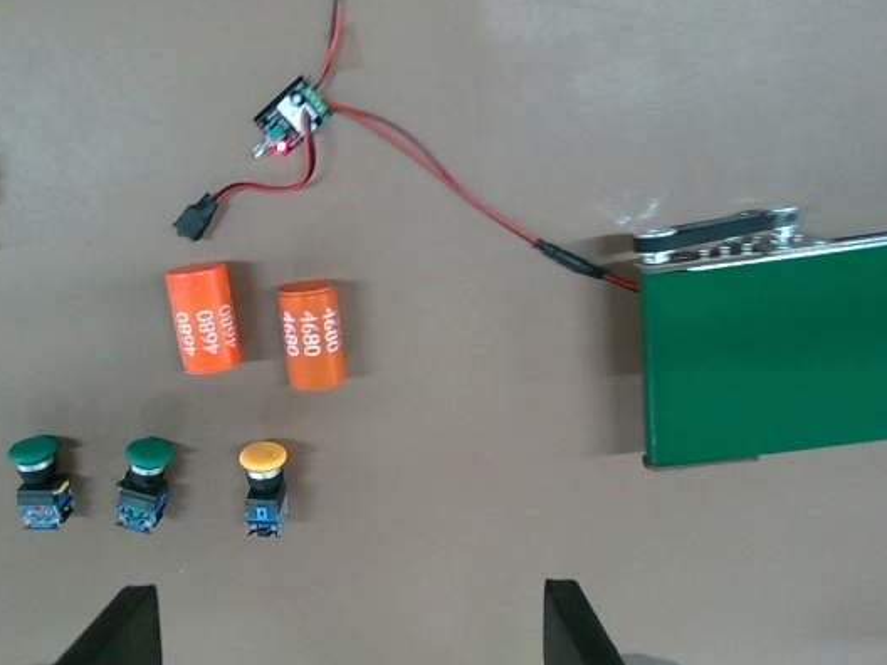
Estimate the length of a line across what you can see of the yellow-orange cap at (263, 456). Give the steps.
True size ≈ 3.9 cm
Edges: (239, 456), (286, 456)
Apparent size = 286 - 239 = 47 px
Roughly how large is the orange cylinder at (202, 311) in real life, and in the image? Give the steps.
True size ≈ 8.4 cm
Edges: (194, 264), (213, 371)
Apparent size = sqrt((213 - 194)^2 + (371 - 264)^2) = 109 px
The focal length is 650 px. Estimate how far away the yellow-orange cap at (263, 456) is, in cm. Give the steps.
Depth = focal length * true size / apparent size = 650 * 3.9 / 47 = 53.9 cm
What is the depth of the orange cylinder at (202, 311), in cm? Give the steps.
Depth = focal length * true size / apparent size = 650 * 8.4 / 109 = 50.1 cm
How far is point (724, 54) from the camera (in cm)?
46.3
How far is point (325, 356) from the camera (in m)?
0.506
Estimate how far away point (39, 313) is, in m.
0.541
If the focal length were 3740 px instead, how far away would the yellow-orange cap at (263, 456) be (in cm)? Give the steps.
Depth = focal length * true size / apparent size = 3740 * 3.9 / 47 = 310.3 cm
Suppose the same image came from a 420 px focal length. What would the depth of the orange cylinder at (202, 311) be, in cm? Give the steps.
Depth = focal length * true size / apparent size = 420 * 8.4 / 109 = 32.4 cm
